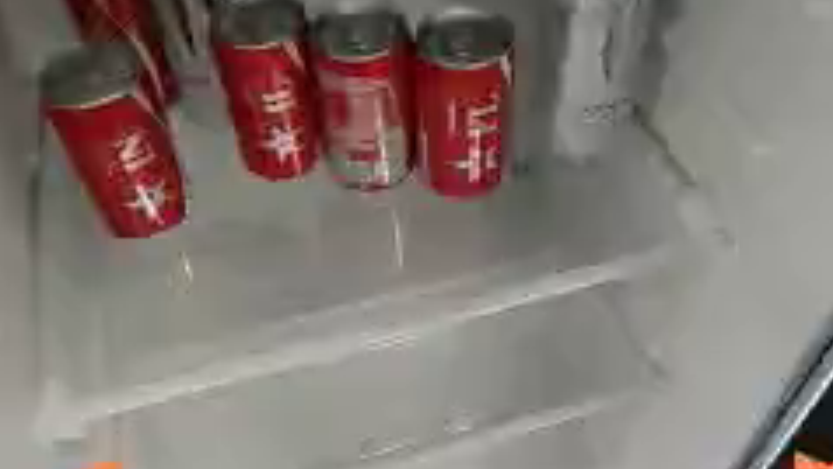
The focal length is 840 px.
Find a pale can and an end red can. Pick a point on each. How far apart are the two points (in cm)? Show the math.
Pale can: pixel (358, 40), depth ≈ 45.5 cm
End red can: pixel (257, 22), depth ≈ 46.4 cm
Gap across the image ≈ 5.9 cm
Depth gap = 46.4 - 45.5 = 0.9 cm
Total distance = √(gap across the image² + depth gap²) = √(5.9² + 0.9²) = 6.0 cm
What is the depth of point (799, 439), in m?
0.494
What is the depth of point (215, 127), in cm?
55.8
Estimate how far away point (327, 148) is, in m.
0.511
